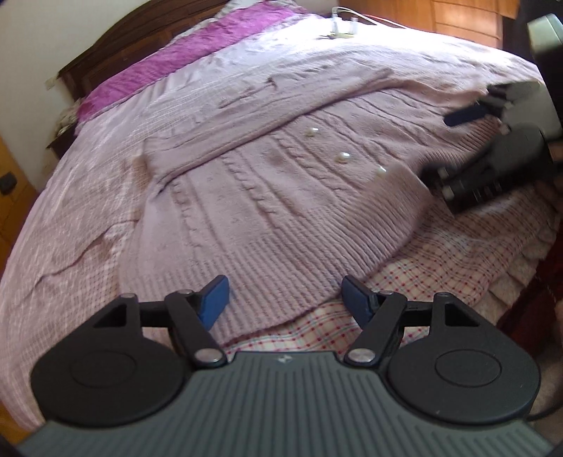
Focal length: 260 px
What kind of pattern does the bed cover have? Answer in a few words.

A small, repeating print

Please compute the straight-line distance between the spot at pixel column 355, row 259 and the spot @ column 197, row 49. Answer in inches. Digits only.

65.2

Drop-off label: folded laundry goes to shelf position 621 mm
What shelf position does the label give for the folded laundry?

The label gives a shelf position of 621 mm.

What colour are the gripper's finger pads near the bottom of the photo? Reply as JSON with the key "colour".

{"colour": "blue"}

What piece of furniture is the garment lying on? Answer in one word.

Bed

